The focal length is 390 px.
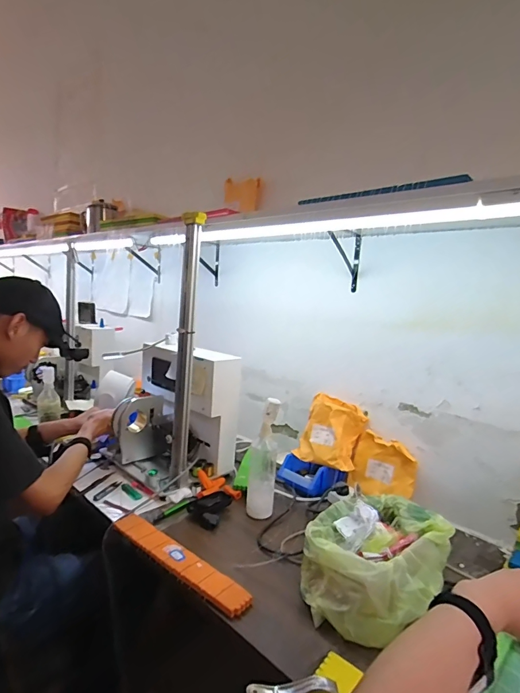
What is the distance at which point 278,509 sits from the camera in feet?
3.049

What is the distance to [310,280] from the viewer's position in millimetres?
1198

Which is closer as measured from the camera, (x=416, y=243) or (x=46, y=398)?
(x=416, y=243)

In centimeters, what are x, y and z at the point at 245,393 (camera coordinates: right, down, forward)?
(-4.9, 16.5, 136.4)

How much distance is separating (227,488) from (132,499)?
23.2 cm

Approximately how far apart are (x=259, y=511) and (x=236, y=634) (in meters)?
0.321

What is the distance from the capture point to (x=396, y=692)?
0.315 m

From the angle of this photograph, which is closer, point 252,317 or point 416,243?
point 416,243

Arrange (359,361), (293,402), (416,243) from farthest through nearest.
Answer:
(293,402) → (359,361) → (416,243)

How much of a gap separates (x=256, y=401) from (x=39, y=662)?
836 millimetres

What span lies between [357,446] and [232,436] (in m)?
0.336

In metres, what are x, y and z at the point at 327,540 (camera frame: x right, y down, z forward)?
(0.115, 0.331, 0.670)

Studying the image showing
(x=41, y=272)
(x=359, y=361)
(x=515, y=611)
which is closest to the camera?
(x=515, y=611)

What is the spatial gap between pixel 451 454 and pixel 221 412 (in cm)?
56.7

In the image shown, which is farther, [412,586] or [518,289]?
[518,289]

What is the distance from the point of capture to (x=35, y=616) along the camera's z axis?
762 mm

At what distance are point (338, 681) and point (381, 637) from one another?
0.101 metres

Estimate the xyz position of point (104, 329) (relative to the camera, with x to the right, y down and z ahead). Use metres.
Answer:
(-0.625, -0.068, 1.571)

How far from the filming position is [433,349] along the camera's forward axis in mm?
927

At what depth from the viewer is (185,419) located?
0.963m

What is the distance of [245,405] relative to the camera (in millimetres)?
1371

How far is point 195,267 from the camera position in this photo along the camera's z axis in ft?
3.060

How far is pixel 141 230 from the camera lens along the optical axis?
129.6 cm
